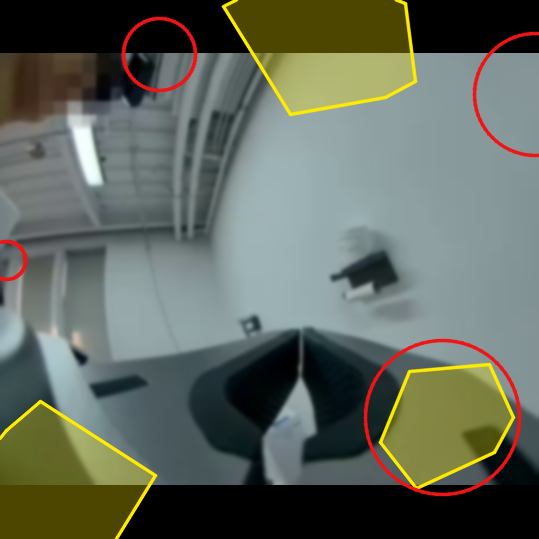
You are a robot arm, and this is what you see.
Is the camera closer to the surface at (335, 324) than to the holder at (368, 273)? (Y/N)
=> N
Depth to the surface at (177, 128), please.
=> That's 1087mm.
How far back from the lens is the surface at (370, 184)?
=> Roughly 422mm.
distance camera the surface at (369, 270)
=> The surface at (369, 270) sits about 483mm away.
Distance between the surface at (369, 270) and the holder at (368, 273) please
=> approx 13mm
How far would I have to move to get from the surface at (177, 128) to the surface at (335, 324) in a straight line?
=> About 1761mm apart.
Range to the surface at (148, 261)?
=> About 2391mm.
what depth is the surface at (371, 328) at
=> The camera is 511mm from the surface at (371, 328).
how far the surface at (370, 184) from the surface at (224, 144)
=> About 1573mm.
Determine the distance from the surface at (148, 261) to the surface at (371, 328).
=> Close to 2855mm.
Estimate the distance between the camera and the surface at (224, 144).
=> The camera is 1413mm from the surface at (224, 144).
